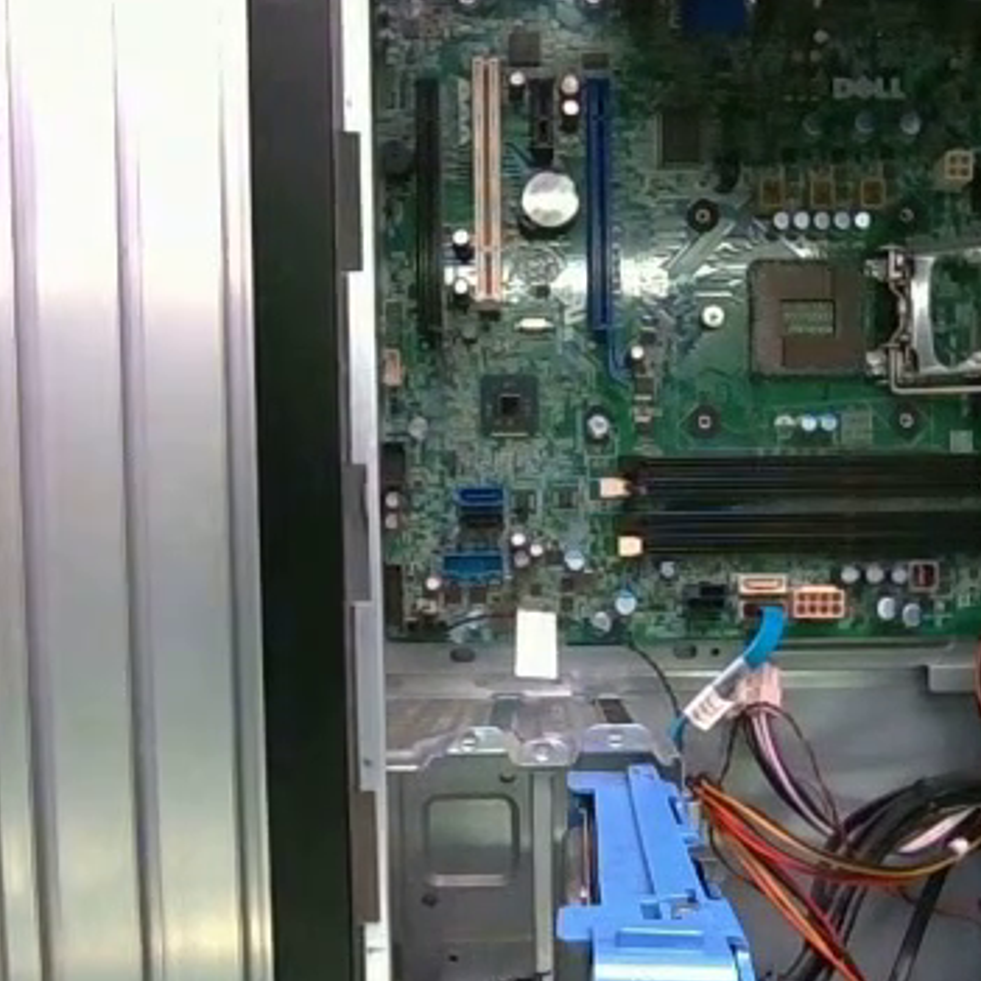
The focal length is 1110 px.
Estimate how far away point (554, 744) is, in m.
0.277
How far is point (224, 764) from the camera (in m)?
0.430
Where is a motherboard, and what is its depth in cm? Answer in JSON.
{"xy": [716, 278], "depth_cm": 40.6}
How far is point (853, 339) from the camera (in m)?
0.405
